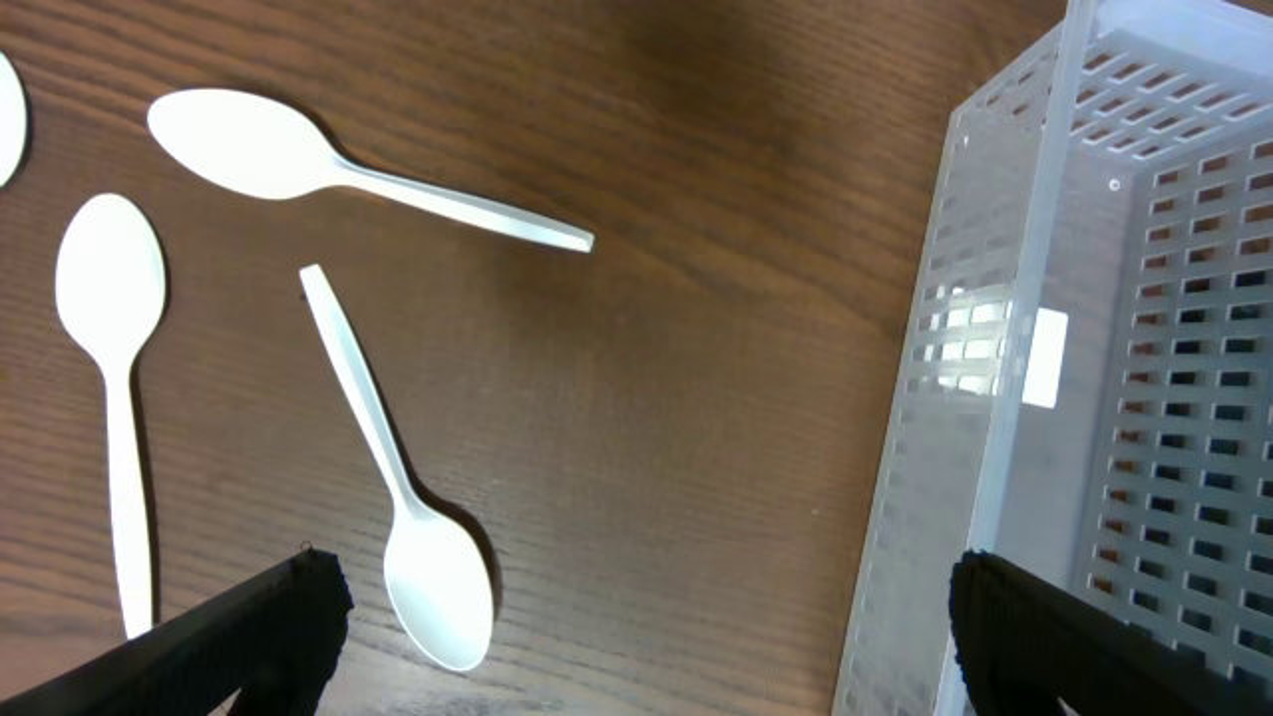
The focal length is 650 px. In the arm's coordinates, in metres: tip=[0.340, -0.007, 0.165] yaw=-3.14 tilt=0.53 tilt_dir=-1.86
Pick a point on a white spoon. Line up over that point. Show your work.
White spoon: pixel (108, 257)
Where the gripper would land: (566, 461)
Gap right in the image ≈ -0.178 m
Gap up in the image ≈ 0.079 m
Image right, in the arm's axes = (cos(yaw), sin(yaw)) = (cos(-3.14), sin(-3.14)) = (-1.000, -0.002)
Image up, in the arm's axes = (-sin(yaw), cos(yaw)) = (0.002, -1.000)
Move = gap right × image right + gap up × image up = -0.178 × (-1.000, -0.002) + 0.079 × (0.002, -1.000) = (0.178, -0.079) m
Target = tip + move = (0.340, -0.007) + (0.178, -0.079) = (0.518, -0.086) m
Distance to move = √(0.178² + (-0.079)²) = 0.195 m
Lined up to begin with (within 0.02 m)? 0.195 ≥ 0.02, so no
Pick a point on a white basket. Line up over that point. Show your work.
White basket: pixel (1081, 464)
Where the gripper would land: (566, 461)
Gap right in the image ≈ 0.241 m
Gap up in the image ≈ -0.002 m
Image right, in the arm's axes = (cos(yaw), sin(yaw)) = (cos(-3.14), sin(-3.14)) = (-1.000, -0.002)
Image up, in the arm's axes = (-sin(yaw), cos(yaw)) = (0.002, -1.000)
Move = gap right × image right + gap up × image up = 0.241 × (-1.000, -0.002) + (-0.002) × (0.002, -1.000) = (-0.241, 0.002) m
Target = tip + move = (0.340, -0.007) + (-0.241, 0.002) = (0.099, -0.005) m
Distance to move = √((-0.241)² + 0.002²) = 0.241 m
Lined up to begin with (within 0.02 m)? 0.241 ≥ 0.02, so no
